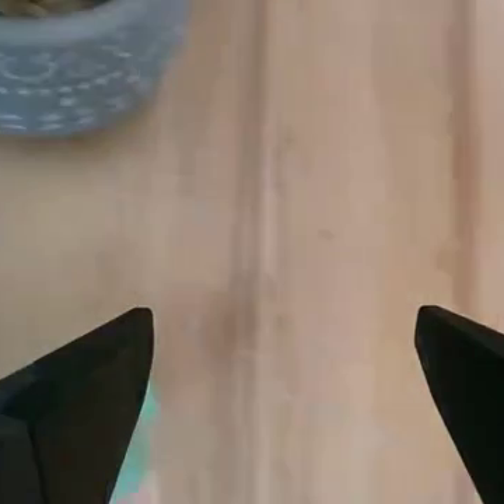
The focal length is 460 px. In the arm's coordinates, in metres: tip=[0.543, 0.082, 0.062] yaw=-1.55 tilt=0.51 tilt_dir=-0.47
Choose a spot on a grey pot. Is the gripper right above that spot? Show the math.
Grey pot: at (27, 63)
Going straight down, the gripper lands at: (231, 314)
Gap right in the image ≈ -0.064 m
Gap up in the image ≈ 0.062 m
Image right, in the arm's axes = (cos(yaw), sin(yaw)) = (cos(-1.55), sin(-1.55)) = (0.021, -1.000)
Image up, in the arm's axes = (-sin(yaw), cos(yaw)) = (1.000, 0.021)
Move = gap right × image right + gap up × image up = -0.064 × (0.021, -1.000) + 0.062 × (1.000, 0.021) = (0.061, 0.065) m
Target = tip + move = (0.543, 0.082) + (0.061, 0.065) = (0.604, 0.147) m
Distance to move = √(0.061² + 0.065²) = 0.089 m
Lined up (within 0.02 m)? 0.089 ≥ 0.02, so no
